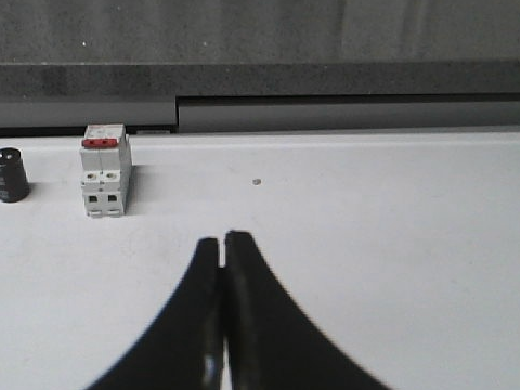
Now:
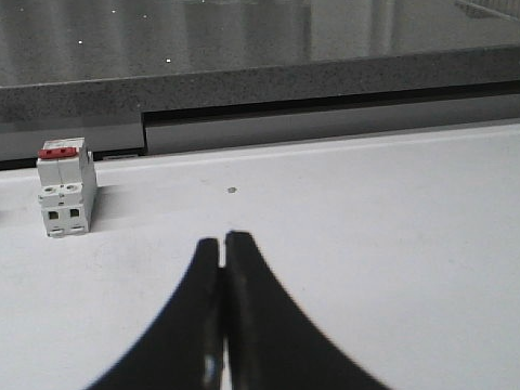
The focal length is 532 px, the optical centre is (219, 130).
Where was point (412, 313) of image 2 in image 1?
[411, 332]
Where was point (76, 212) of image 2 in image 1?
[113, 198]
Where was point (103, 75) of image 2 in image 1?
[142, 57]
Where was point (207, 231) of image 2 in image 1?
[232, 224]
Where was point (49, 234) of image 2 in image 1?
[88, 214]
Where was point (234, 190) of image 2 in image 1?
[259, 182]
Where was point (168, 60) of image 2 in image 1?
[204, 43]
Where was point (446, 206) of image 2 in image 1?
[457, 220]
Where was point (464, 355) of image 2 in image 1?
[451, 379]
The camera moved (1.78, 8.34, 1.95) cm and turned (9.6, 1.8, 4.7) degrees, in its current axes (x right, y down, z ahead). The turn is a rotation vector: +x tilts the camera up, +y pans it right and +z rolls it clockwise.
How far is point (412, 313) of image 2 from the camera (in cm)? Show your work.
In image 1: (411, 332)
Lens distortion: small
Without the rotation = (411, 332) rotated by (-9.6, -1.8, -4.7) degrees = (428, 421)
Parallax in y = 421 - 313 = 108 px
Pixels from centre = 421 - 130 = 291 px
Depth = (focal length · move down - pixels from centre · move ahead) / parallax = (532 · 8.34 - 291 · 1.95) / 108 = (4436.88 - 567.45) / 108 = 3869.43 / 108 = 35.8 cm
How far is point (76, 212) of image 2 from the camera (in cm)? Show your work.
In image 1: (113, 198)
Lens distortion: small
Without the rotation = (113, 198) rotated by (-9.6, -1.8, -4.7) degrees = (101, 302)
Parallax in y = 302 - 212 = 90 px
Pixels from centre = 302 - 130 = 172 px
Depth = (focal length · move down - pixels from centre · move ahead) / parallax = (532 · 8.34 - 172 · 1.95) / 90 = (4436.88 - 335.4) / 90 = 4101.48 / 90 = 45.6 cm
